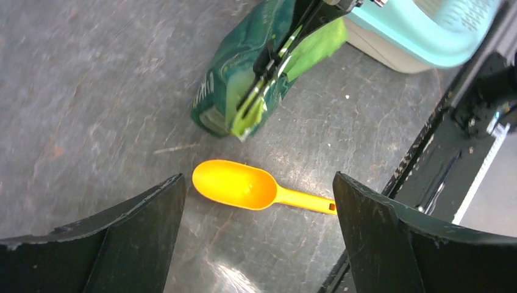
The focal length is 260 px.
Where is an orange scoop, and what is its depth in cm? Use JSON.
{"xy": [236, 184], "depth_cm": 39.2}
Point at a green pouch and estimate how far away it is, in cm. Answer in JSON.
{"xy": [228, 79], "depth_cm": 30.9}
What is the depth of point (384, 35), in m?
0.41
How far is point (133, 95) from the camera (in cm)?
41.1
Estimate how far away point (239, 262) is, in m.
0.40
